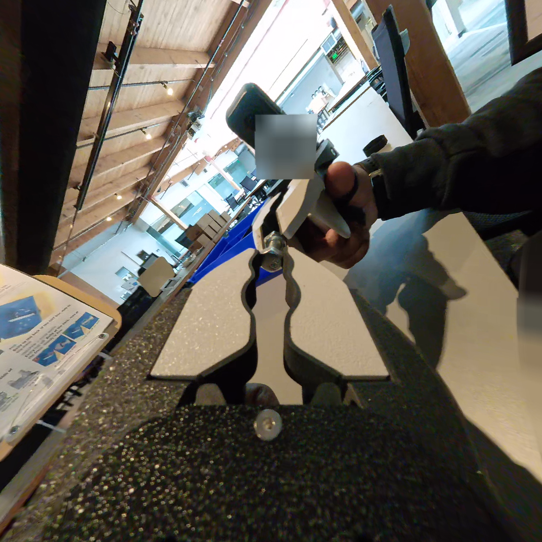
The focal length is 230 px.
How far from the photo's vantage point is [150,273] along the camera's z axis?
1988 mm

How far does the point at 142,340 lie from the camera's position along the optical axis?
73 millimetres

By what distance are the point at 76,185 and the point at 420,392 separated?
6403 millimetres

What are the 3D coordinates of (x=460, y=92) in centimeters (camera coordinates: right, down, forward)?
(98.9, -93.2, 118.9)

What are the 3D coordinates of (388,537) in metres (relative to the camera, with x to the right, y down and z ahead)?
(0.019, 0.043, 0.037)

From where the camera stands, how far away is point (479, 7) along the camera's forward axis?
3.312 metres

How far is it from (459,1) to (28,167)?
21.446 ft

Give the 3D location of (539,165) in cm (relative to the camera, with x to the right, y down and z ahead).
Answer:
(25.1, -9.8, 21.2)

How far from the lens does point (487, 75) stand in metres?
2.247

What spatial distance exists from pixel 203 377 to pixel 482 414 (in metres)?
0.158

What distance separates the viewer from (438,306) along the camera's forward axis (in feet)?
0.607

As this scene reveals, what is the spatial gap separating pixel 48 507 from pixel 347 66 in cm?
689.8

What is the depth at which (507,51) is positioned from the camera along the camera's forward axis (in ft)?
7.518

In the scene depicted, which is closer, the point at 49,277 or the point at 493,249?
the point at 493,249

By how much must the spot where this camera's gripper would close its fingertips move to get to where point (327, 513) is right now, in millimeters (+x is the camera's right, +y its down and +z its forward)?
(10, 51, -105)

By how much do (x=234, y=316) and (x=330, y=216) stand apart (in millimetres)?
117

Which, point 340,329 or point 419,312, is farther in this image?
point 419,312

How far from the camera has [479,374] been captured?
139mm

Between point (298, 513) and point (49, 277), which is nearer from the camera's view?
point (298, 513)

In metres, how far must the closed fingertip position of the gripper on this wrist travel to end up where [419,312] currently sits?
0.143

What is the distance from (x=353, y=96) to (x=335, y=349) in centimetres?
441.5

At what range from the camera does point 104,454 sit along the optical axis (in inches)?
1.81

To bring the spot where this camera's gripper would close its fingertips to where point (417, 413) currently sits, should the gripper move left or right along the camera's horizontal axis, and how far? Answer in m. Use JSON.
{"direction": "right", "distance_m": 0.036}

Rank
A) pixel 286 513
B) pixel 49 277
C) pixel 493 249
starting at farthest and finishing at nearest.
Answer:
pixel 49 277 → pixel 493 249 → pixel 286 513

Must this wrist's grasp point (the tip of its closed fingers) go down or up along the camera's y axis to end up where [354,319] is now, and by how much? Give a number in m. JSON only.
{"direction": "down", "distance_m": 0.027}

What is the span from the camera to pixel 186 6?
3.633 m

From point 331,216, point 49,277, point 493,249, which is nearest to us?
point 331,216
